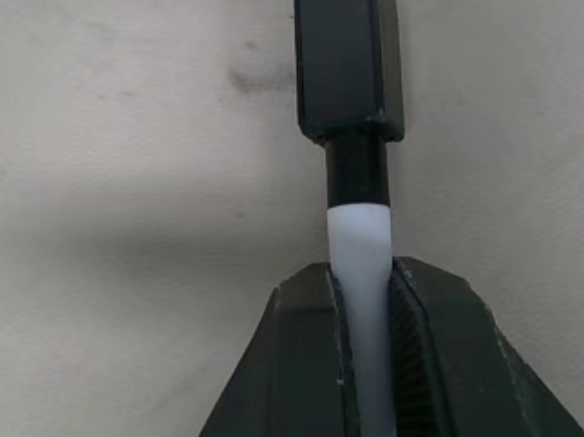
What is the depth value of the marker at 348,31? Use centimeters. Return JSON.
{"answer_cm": 9.8}

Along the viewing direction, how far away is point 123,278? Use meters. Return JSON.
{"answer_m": 0.111}

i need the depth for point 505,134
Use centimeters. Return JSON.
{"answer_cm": 10.5}

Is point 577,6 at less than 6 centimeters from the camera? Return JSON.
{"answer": false}

